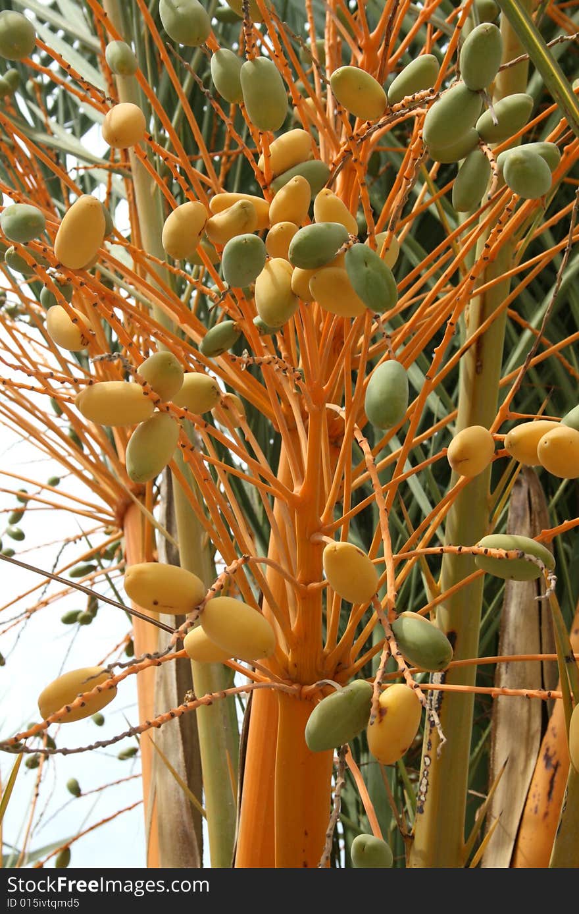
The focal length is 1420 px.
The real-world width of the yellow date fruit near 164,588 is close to 19 mm.
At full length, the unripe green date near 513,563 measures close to 32 mm.
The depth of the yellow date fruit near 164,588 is 554 mm.
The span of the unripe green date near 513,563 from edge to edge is 18 mm.
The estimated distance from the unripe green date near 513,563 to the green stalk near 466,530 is 188 mm.
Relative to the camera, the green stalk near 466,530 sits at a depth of 764 mm.
